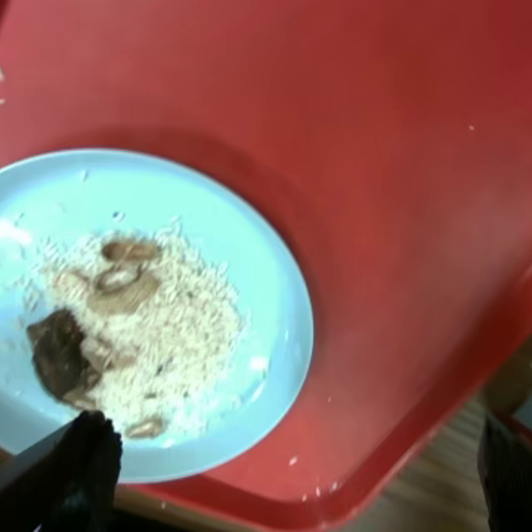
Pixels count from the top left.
Measured horizontally, which side edge of the photo is a longer distance from the red serving tray seen at (448,170): left or right?
left
Starting at the middle of the photo, does the path to the larger light blue plate seen at (67,194) head towards or away from the left border?
towards
